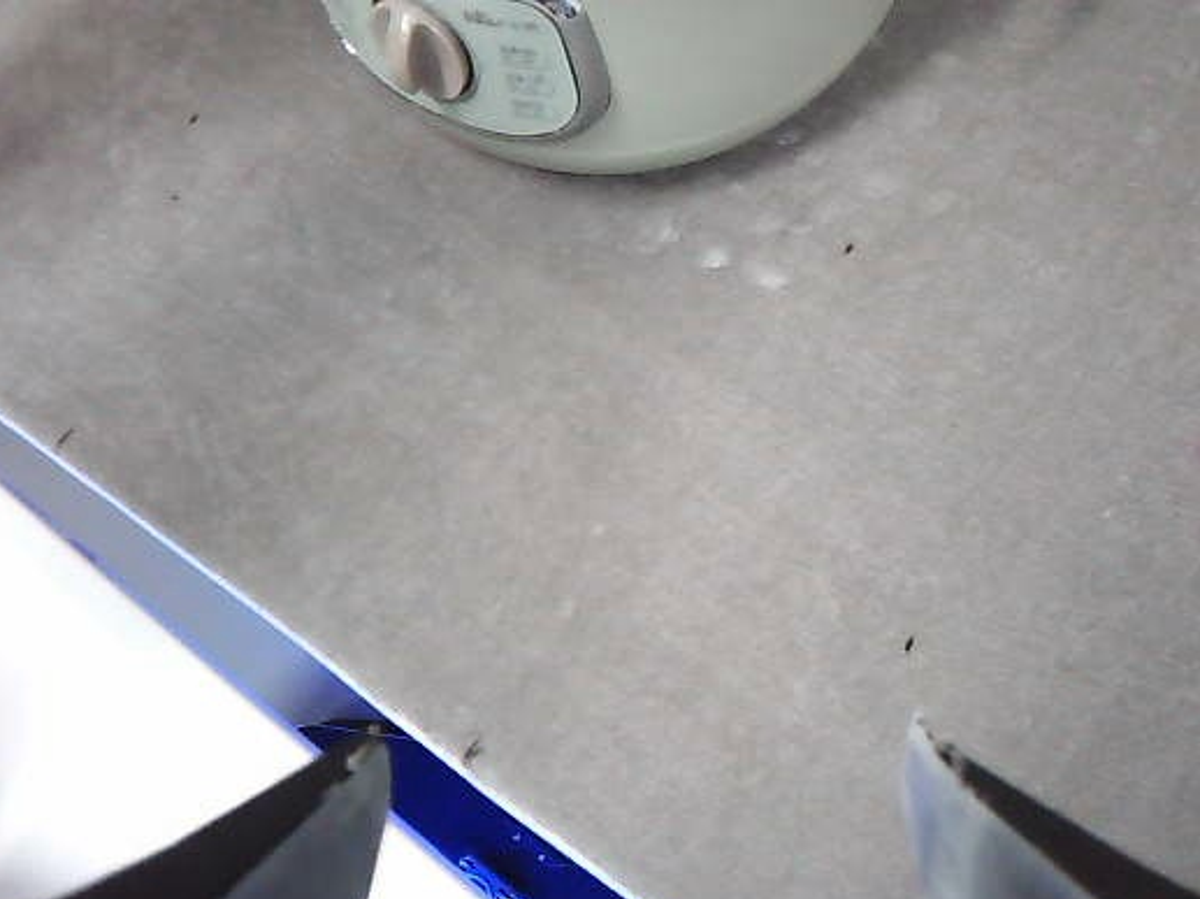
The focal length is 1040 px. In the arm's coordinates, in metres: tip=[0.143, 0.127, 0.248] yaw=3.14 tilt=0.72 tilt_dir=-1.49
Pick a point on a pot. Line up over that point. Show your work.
Pot: pixel (669, 80)
Where the gripper would land: (706, 866)
Gap right in the picture ≈ -0.009 m
Gap up in the picture ≈ 0.261 m
Picture right, in the arm's axes = (cos(yaw), sin(yaw)) = (cos(3.14), sin(3.14)) = (-1.000, 0.002)
Picture up, in the arm's axes = (-sin(yaw), cos(yaw)) = (-0.002, -1.000)
Move = gap right · picture right + gap up · picture up = -0.009 · (-1.000, 0.002) + 0.261 · (-0.002, -1.000) = (0.008, -0.261) m
New position = tip + move = (0.143, 0.127) + (0.008, -0.261) = (0.151, -0.134) m
Length of the move = √(0.008² + (-0.261)²) = 0.261 m
Lined up before moving (within 0.02 m)? 0.261 ≥ 0.02, so no
